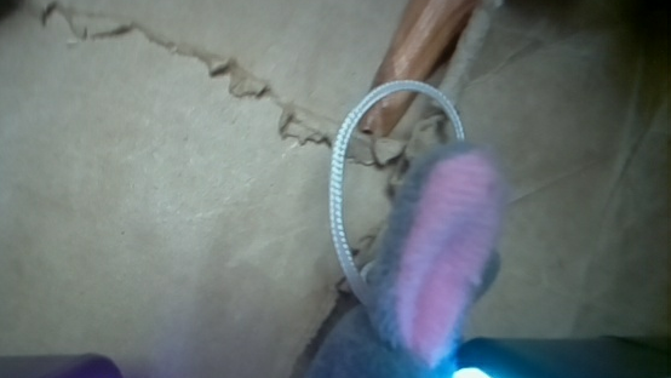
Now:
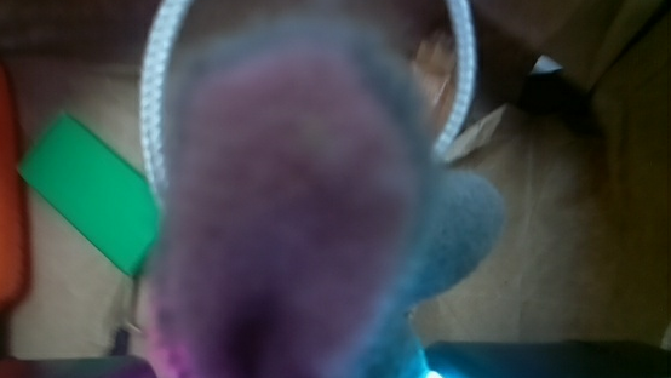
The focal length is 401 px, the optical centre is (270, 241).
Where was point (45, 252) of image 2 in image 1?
out of view
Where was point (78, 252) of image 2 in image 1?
out of view
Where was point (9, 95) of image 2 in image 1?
out of view
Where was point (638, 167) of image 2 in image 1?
out of view
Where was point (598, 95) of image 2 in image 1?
out of view
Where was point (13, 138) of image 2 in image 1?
out of view
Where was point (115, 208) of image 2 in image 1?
out of view
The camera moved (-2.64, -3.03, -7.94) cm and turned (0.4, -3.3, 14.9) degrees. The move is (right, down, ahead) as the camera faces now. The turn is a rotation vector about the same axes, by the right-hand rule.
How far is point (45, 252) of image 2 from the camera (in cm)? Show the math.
Match in image 1: out of view, so can't triangulate
Depth ≈ 16.1 cm
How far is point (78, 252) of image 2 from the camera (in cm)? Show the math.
Match in image 1: out of view, so can't triangulate
Depth ≈ 16.1 cm
